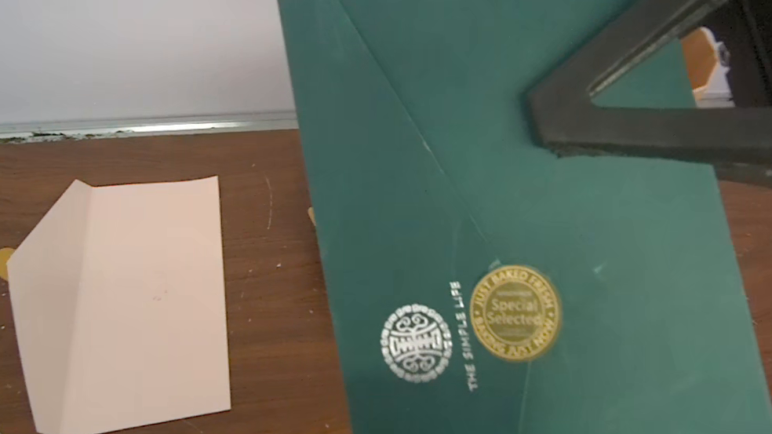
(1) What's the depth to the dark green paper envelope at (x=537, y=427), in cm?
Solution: 15 cm
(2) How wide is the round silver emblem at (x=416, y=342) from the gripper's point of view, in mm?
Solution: 21 mm
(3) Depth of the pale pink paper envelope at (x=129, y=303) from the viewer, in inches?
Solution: 16 in
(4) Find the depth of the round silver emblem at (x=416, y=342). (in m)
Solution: 0.15 m
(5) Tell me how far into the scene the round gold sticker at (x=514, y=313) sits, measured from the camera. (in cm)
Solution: 15 cm
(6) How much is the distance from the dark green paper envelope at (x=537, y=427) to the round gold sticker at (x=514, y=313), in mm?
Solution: 30 mm
